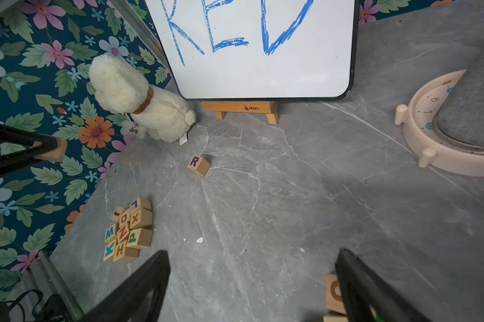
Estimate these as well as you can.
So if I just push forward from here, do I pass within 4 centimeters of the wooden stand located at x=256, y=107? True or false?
True
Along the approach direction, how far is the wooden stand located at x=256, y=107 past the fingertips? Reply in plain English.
Something like 29 centimeters.
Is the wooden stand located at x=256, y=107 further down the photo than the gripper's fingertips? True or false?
False.
